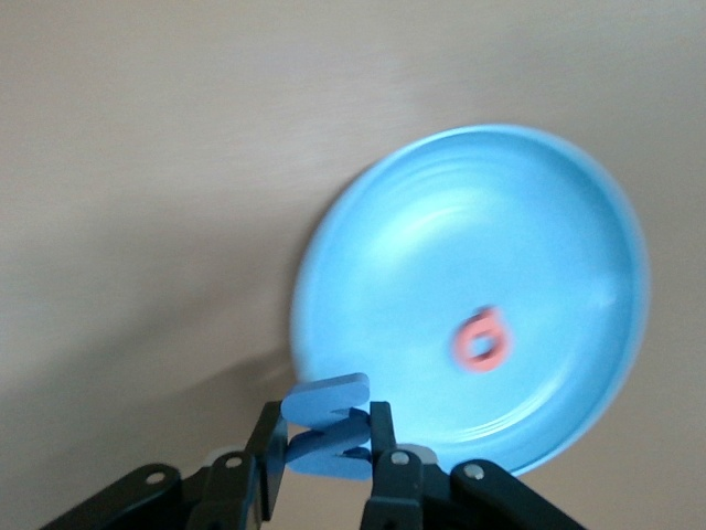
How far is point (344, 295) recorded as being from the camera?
22.9 cm

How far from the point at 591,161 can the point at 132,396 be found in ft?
0.952

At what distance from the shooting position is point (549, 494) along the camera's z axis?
0.285 m

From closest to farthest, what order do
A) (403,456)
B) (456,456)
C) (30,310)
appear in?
(403,456) < (30,310) < (456,456)

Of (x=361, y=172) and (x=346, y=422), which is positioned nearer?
(x=346, y=422)

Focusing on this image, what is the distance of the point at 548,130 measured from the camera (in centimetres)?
24.5

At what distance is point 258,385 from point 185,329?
0.049 meters

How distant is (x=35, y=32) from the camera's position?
18.9 centimetres

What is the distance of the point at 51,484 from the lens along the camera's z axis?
0.717ft

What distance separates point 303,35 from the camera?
0.695ft

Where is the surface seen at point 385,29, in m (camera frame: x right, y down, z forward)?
(0.016, -0.123, 0.219)

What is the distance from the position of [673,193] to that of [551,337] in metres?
0.122

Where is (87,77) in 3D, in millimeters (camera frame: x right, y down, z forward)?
(-124, -87, 196)

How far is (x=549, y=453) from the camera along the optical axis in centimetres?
24.6

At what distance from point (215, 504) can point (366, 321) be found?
0.149 meters

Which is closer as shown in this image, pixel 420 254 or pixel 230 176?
pixel 230 176

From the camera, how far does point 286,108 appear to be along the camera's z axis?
21.5 centimetres
